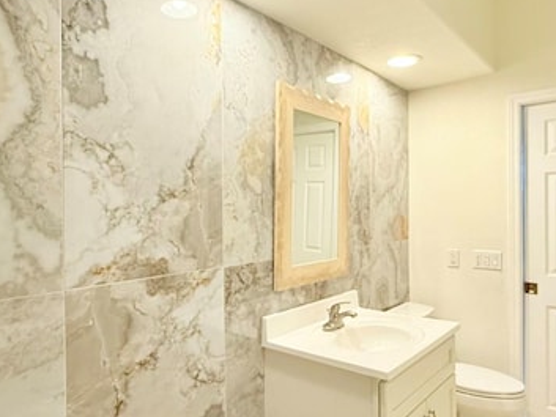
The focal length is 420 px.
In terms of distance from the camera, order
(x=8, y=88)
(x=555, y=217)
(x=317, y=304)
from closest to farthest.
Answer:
1. (x=8, y=88)
2. (x=317, y=304)
3. (x=555, y=217)

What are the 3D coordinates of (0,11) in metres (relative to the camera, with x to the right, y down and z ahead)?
(-0.66, -0.47, 0.97)

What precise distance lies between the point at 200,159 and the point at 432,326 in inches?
49.3

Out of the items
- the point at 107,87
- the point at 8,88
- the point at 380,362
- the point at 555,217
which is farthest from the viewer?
the point at 555,217

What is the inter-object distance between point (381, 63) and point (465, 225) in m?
1.14

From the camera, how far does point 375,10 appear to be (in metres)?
1.68

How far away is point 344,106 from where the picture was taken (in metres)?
2.17

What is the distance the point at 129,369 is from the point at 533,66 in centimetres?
264

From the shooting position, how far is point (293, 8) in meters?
1.65

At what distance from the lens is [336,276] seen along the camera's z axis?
207 cm

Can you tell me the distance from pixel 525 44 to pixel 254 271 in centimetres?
214

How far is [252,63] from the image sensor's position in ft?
5.43

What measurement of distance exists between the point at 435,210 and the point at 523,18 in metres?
1.23

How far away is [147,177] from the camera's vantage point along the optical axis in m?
1.28

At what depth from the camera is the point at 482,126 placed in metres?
2.63

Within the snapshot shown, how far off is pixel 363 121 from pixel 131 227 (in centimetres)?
154

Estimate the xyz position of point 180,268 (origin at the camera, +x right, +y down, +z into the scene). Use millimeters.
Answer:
(-325, 199, 1366)

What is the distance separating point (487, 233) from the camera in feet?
8.56

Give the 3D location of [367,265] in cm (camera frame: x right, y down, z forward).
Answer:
(50, 32, 238)

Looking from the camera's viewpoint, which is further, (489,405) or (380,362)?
(489,405)

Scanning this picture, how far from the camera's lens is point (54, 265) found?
1.05 m

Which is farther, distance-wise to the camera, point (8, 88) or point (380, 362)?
point (380, 362)
